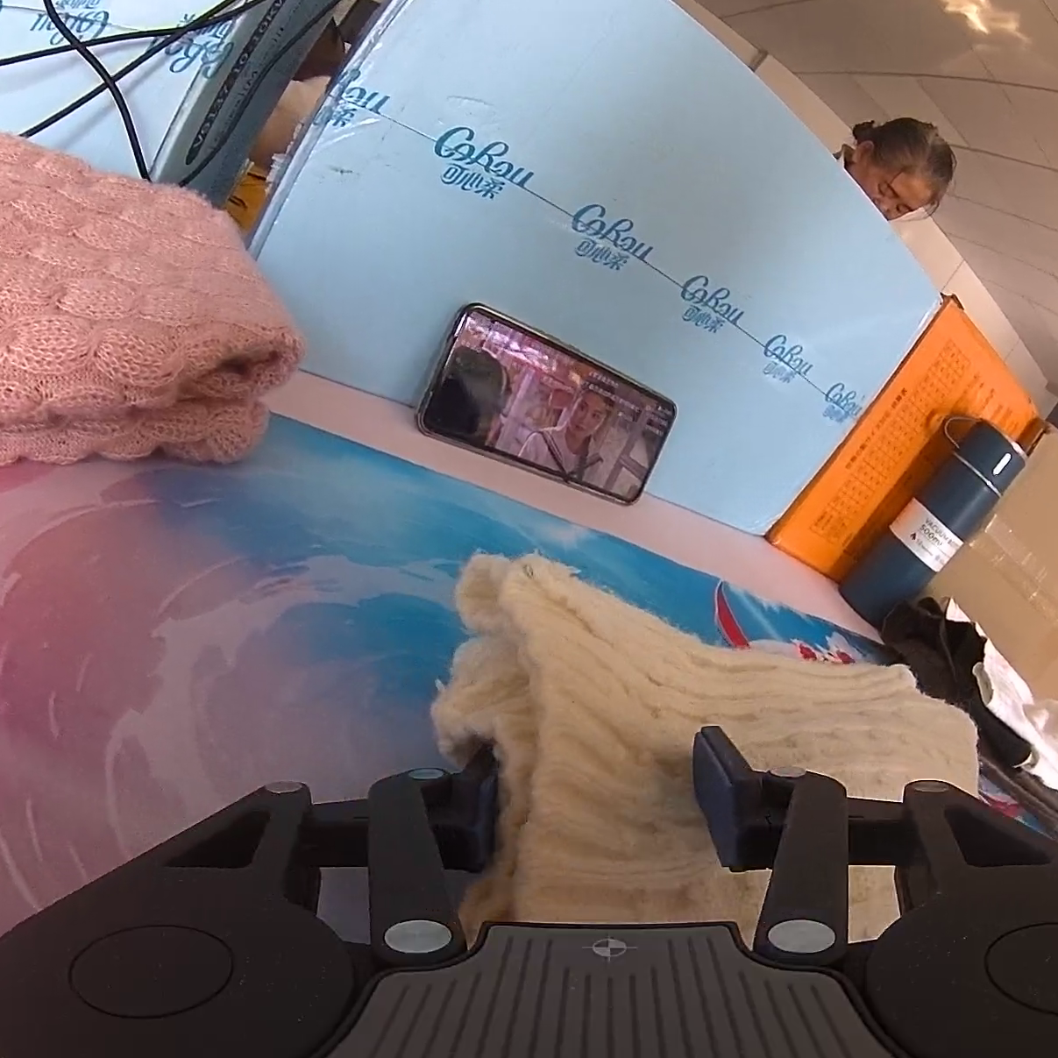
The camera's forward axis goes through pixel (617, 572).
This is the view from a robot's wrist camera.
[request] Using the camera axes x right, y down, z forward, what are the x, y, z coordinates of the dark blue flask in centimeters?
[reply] (29.6, -5.5, 55.0)
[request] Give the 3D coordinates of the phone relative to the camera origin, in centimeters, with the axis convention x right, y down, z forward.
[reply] (-4.0, -10.6, 36.7)
